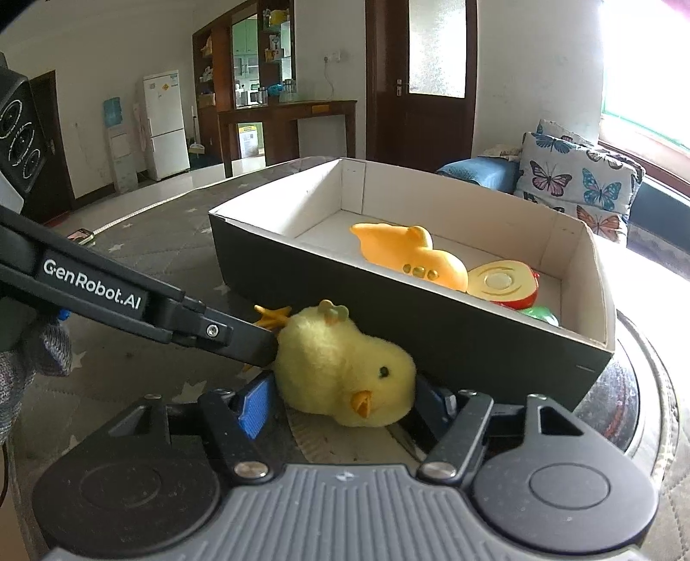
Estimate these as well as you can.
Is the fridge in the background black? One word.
White
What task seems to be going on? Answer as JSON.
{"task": "putting toys into a box"}
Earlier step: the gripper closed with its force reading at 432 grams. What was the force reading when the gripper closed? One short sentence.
The force reading was 432 grams.
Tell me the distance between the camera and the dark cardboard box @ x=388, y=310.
That's 0.17 metres.
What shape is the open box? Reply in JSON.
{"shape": "rectangular"}
